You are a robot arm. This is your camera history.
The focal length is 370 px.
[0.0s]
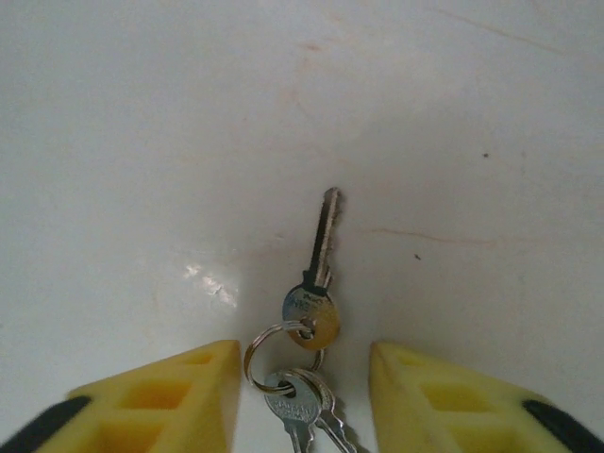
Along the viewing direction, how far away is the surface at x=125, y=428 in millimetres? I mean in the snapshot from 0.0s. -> 60 millimetres
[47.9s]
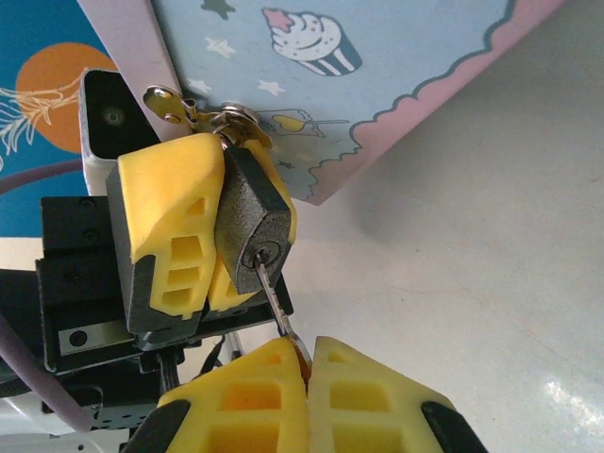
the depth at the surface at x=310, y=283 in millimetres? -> 294 millimetres
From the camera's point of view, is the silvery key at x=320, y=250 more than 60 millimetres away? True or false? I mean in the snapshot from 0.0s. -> true
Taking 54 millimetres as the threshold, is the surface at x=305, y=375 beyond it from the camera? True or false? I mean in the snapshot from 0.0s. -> true
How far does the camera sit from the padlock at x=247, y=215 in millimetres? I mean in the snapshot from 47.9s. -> 95 millimetres
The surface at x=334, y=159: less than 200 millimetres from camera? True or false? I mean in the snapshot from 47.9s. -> true
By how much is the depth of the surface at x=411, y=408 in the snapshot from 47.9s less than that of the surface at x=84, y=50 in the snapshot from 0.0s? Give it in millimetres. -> 37 millimetres
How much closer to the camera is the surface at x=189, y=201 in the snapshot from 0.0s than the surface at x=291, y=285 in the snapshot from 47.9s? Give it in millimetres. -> 241 millimetres
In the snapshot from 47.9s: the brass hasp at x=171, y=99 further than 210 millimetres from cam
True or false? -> false
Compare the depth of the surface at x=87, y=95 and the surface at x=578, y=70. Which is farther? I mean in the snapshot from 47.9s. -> the surface at x=87, y=95
